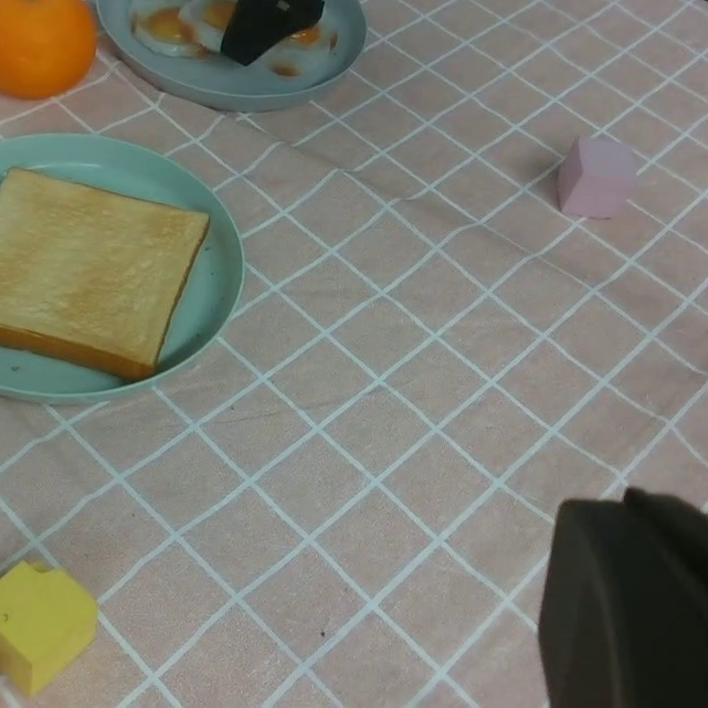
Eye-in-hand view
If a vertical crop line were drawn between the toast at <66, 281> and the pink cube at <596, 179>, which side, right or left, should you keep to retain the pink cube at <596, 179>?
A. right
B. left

A

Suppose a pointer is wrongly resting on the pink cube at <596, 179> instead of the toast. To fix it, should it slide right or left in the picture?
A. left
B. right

A

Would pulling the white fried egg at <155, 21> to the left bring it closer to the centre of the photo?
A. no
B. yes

A

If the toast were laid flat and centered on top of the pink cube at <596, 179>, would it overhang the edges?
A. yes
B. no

A

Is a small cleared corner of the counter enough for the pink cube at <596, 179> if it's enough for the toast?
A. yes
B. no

A

